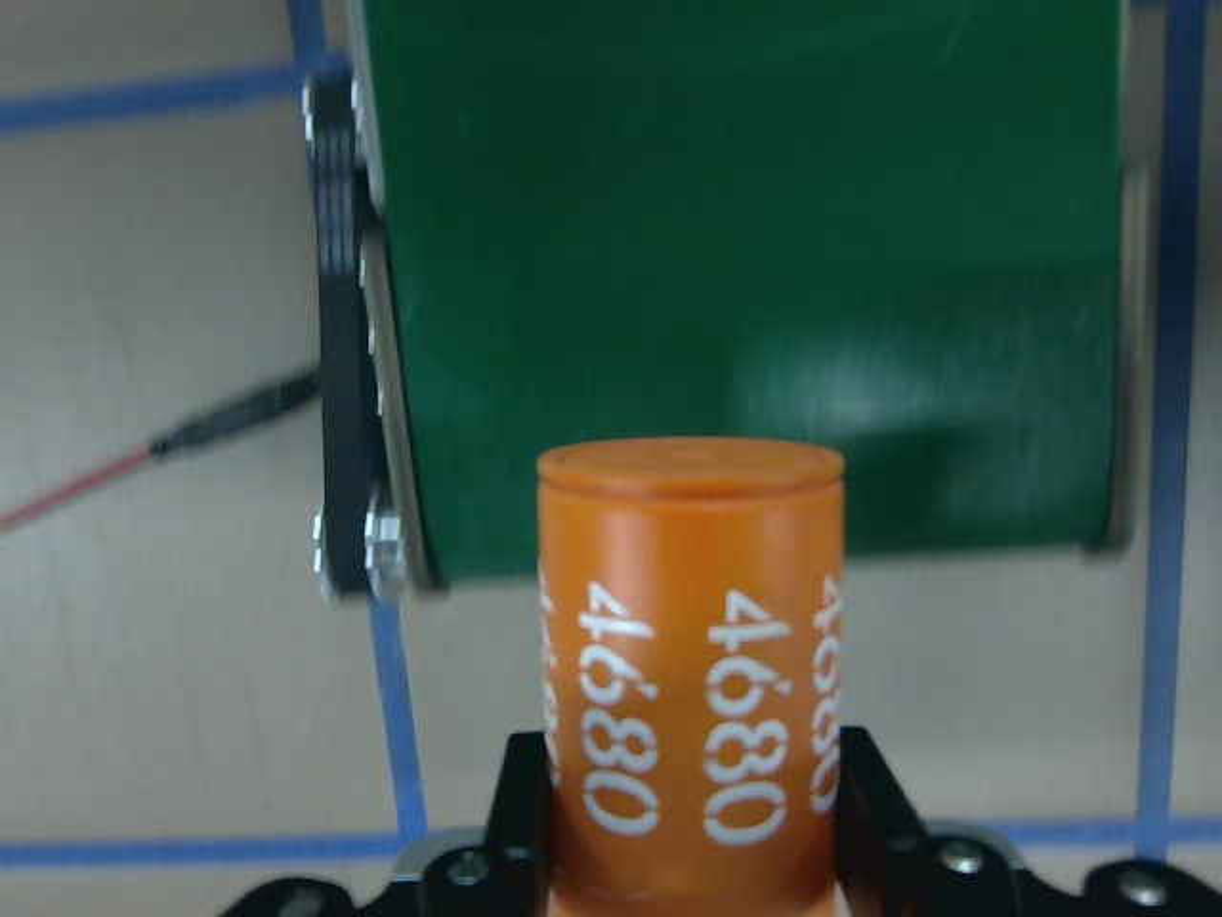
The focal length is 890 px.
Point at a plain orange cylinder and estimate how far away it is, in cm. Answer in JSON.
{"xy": [694, 549], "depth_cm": 11.3}
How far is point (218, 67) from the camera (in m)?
0.259
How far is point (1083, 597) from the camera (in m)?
0.269
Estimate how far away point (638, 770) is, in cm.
11.7
